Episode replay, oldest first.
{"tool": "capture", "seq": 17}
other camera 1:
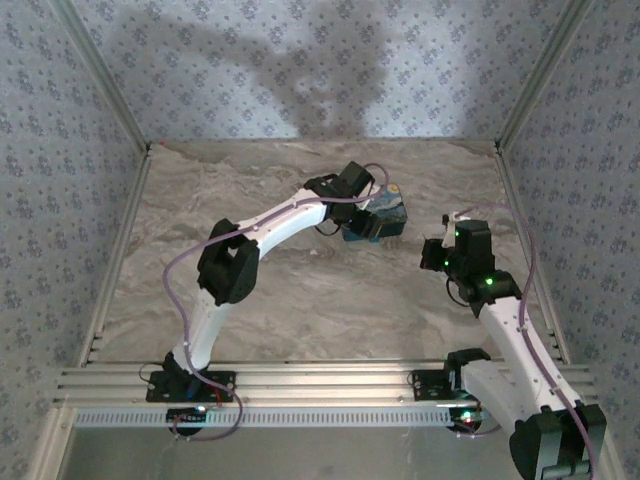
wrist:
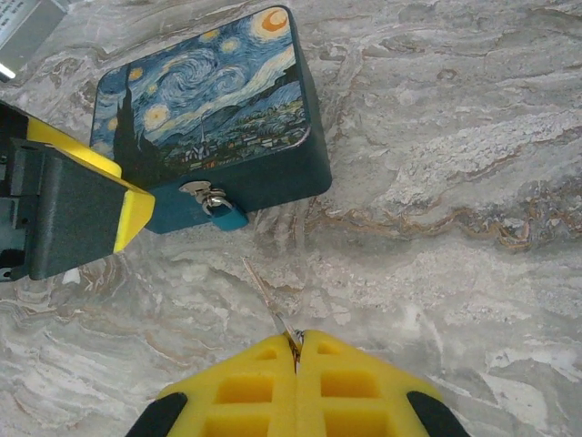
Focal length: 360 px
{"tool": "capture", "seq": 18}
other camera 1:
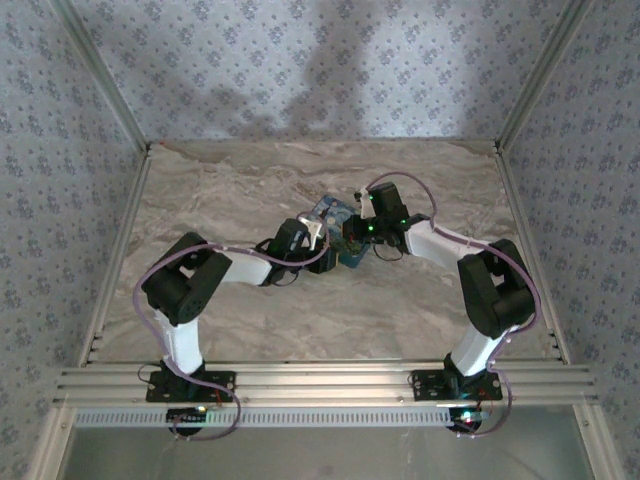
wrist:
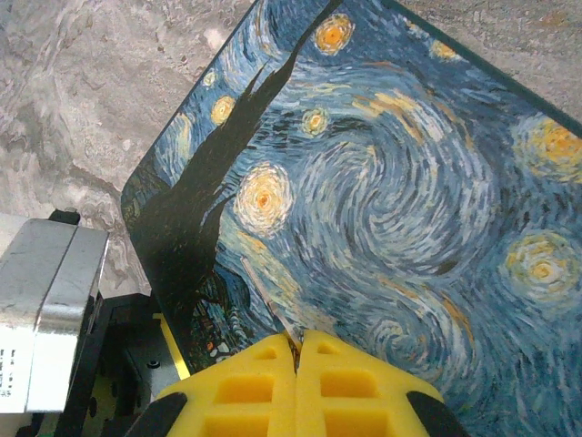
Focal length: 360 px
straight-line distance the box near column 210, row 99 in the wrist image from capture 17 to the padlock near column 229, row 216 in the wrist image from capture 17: 9 cm
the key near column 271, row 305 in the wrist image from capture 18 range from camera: 11 cm
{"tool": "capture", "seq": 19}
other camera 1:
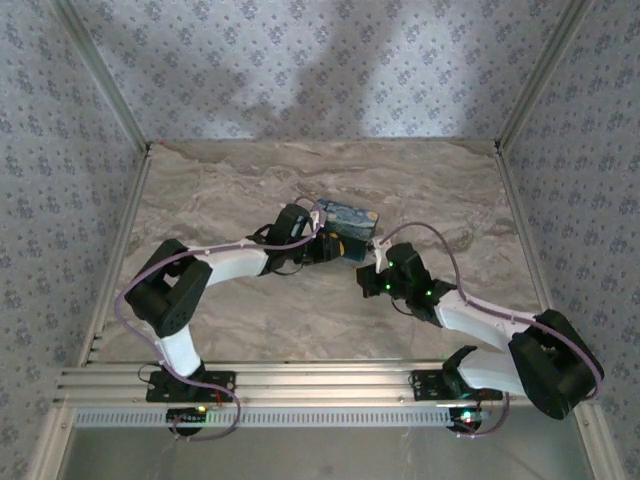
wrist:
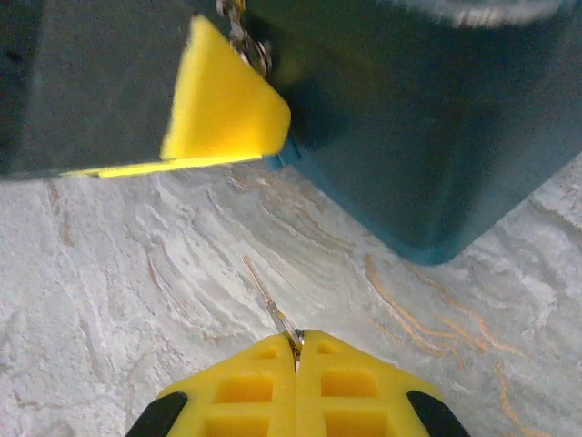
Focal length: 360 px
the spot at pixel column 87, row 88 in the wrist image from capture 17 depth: 43 cm
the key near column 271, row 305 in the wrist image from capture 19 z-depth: 17 cm
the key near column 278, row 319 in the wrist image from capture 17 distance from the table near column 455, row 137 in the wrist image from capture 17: 19 cm
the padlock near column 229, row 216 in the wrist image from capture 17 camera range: 28 cm
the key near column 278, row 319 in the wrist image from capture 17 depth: 26 cm
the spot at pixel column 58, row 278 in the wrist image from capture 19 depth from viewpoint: 25 cm
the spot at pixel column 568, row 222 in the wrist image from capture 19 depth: 14 cm
